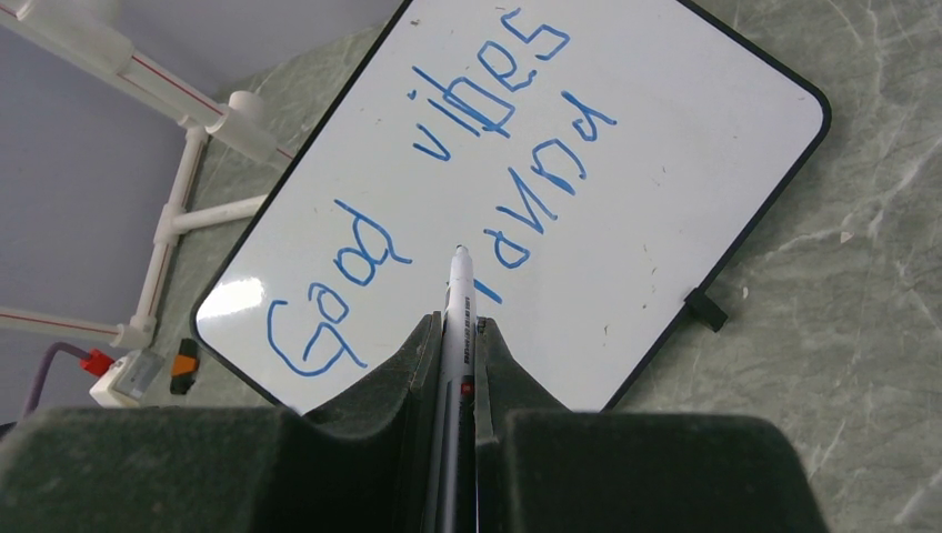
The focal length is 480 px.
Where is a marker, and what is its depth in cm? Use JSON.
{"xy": [449, 500], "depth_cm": 8.5}
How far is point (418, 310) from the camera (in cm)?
35.9
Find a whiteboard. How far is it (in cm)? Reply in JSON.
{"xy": [580, 138], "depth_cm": 34.5}
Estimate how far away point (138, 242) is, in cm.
79.9
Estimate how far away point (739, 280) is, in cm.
35.8
